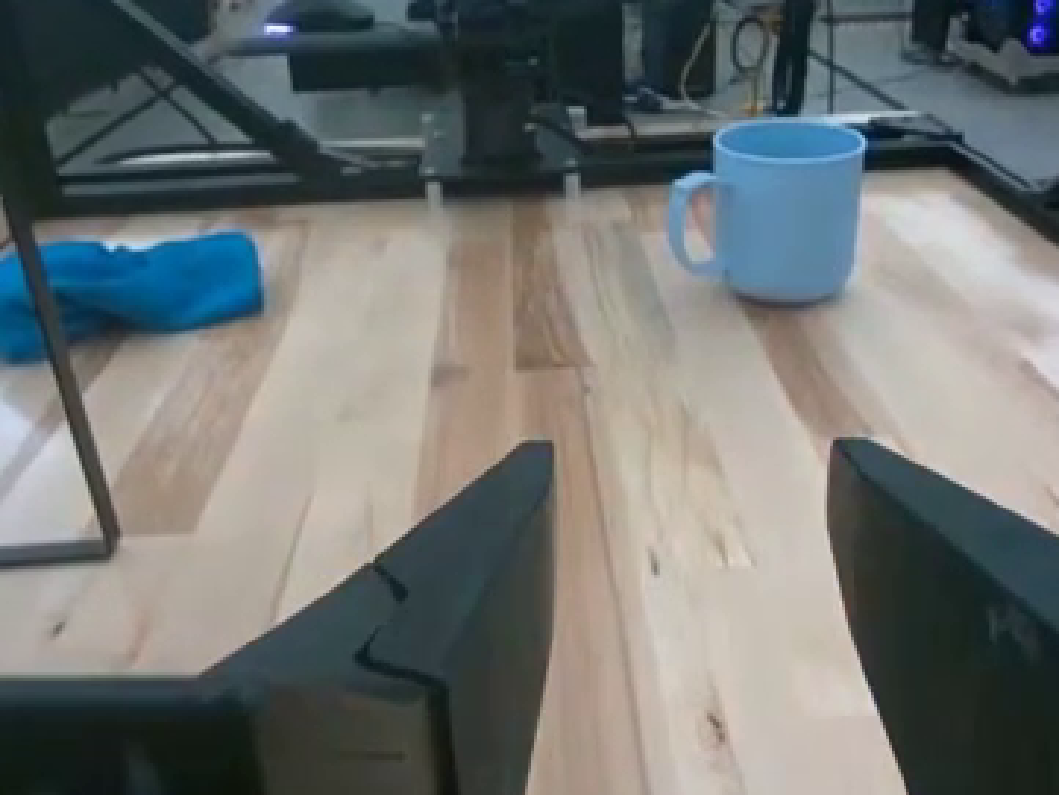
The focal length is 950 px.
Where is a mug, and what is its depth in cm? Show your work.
Pixel: (790, 162)
Edges: (669, 199), (859, 218)
Apparent span = sqrt((859 - 669)**2 + (218 - 199)**2) = 191 px
Real span ~ 10.9 cm
Depth = focal length * real span / apparent span = 950 * 10.9 / 191 = 54.2 cm
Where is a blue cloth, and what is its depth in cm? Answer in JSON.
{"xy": [177, 286], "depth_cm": 56.2}
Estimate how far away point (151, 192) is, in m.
0.74
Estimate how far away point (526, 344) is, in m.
0.53
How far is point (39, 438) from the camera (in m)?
0.45
